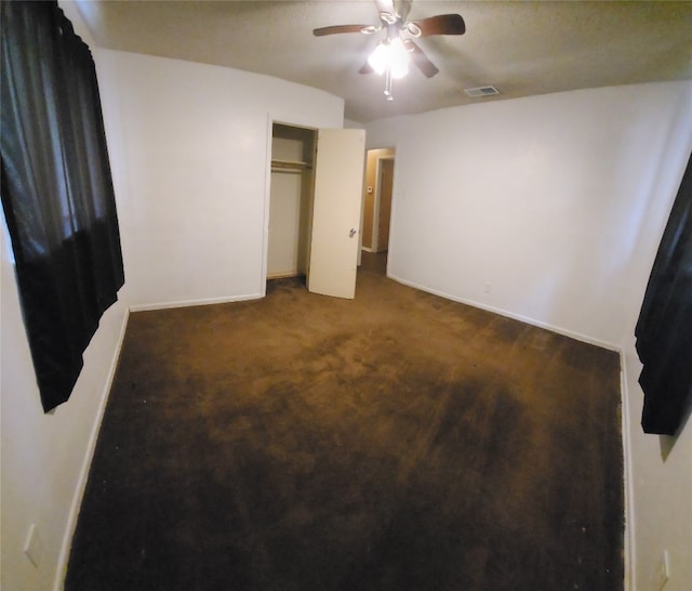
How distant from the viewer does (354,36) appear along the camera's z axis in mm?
2443

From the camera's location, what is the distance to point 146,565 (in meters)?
1.26

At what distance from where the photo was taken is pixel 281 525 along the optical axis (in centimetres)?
145

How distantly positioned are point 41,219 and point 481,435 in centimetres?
229

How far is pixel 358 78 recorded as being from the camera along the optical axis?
343cm

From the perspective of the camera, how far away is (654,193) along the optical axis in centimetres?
301

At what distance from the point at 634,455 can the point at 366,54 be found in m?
3.27

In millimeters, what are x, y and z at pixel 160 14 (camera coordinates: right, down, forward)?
(-1270, -1922, 2350)

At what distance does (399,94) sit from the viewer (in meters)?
3.87

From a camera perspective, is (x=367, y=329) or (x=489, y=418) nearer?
(x=489, y=418)

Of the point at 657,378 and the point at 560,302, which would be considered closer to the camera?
the point at 657,378

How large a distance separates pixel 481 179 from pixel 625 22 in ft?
6.92

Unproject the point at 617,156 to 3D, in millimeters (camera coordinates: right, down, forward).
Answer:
(2501, -1278, 3154)

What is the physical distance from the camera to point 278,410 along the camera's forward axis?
84.4 inches

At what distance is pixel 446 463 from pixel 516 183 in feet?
10.7

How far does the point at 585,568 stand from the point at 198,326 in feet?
10.3

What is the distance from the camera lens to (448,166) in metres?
4.44

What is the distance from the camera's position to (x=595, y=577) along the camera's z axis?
1.36m

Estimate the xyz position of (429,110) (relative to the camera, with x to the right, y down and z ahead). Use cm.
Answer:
(110, -242, 450)

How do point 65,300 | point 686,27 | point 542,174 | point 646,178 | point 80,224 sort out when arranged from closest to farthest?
point 65,300 < point 80,224 < point 686,27 < point 646,178 < point 542,174

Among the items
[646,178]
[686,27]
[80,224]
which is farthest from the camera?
[646,178]

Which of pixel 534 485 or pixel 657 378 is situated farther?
pixel 534 485

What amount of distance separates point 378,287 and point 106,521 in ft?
13.0
